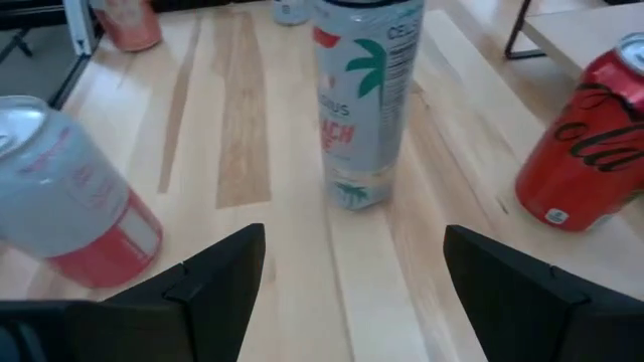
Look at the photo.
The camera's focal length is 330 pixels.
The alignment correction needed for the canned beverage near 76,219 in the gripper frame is 145 millimeters to the left and 24 millimeters down.
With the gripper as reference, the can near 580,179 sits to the right.
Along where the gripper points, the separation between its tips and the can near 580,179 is 92 millimeters.
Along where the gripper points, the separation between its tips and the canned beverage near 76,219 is 60 millimeters.
